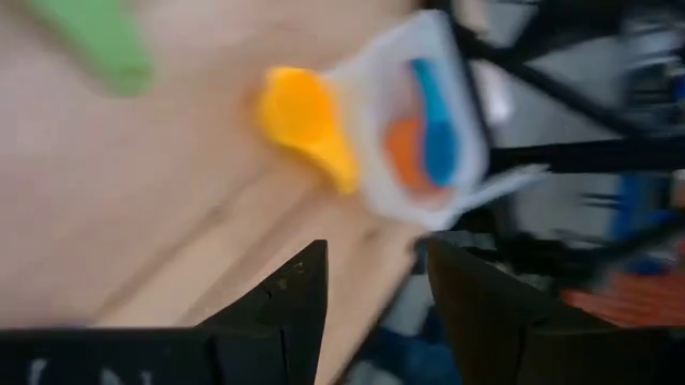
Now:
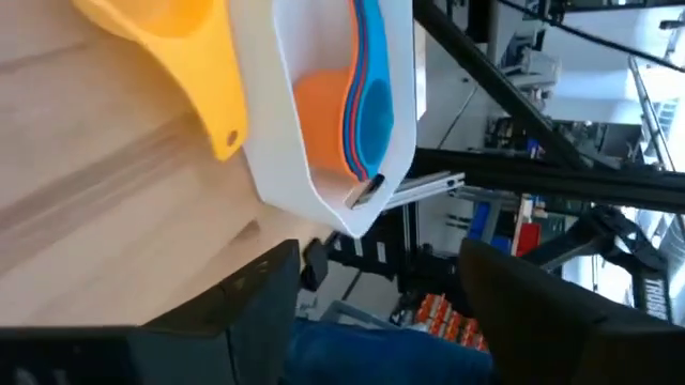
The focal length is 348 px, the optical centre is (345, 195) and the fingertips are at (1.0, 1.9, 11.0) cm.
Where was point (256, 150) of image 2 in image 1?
[367, 185]
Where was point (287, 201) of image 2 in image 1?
[393, 213]
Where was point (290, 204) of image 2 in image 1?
[393, 215]
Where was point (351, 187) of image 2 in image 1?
[436, 196]
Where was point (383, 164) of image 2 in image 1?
[455, 175]
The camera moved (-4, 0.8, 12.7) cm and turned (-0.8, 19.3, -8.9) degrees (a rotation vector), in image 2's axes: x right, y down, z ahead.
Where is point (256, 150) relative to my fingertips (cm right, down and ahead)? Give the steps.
Match in image 1: (367, 185)
Lens distortion: small
Corrected for the turn = (367, 185) rotated by (0.8, -19.3, 8.9) degrees = (250, 174)
Parallax in y = 174 − 150 = 24 px
Pixels from centre = 174 − 195 = -21 px
Depth = (focal length × move down − pixels from centre × move ahead) / parallax = (348 × 0.8 − (-21) × 12.7) / 24 = (278.4 − (-266.7)) / 24 = 545.1 / 24 = 22.7 cm
Right of the camera = (x − centre x) × depth / focal length = (256 − 345) × 22.7 / 348 = -5.8 cm
Down from the camera = (y − centre y) × depth / focal length = (150 − 195) × 22.7 / 348 = -2.9 cm
Offset = (right, down, depth) − fingertips = (-5.8, -2.9, 22.7) − (1.0, 1.9, 11.0) = (-6.8, -4.8, 11.7) cm
Between the fingers? no
